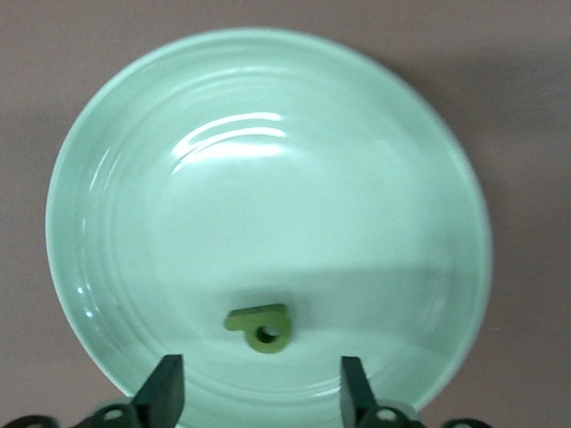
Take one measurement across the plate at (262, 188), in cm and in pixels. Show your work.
True size ≈ 19.7 cm
Edges: (75, 333), (459, 146)
Apparent size = √((459 - 75)² + (333 - 146)²) = 427 px
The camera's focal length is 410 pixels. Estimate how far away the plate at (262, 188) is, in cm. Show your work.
Depth = focal length × true size / apparent size = 410 × 19.7 / 427 = 18.9 cm
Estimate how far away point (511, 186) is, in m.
0.180
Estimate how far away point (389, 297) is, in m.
0.198
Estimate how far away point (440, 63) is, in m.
0.170
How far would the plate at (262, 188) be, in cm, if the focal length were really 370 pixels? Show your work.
Depth = focal length × true size / apparent size = 370 × 19.7 / 427 = 17.1 cm
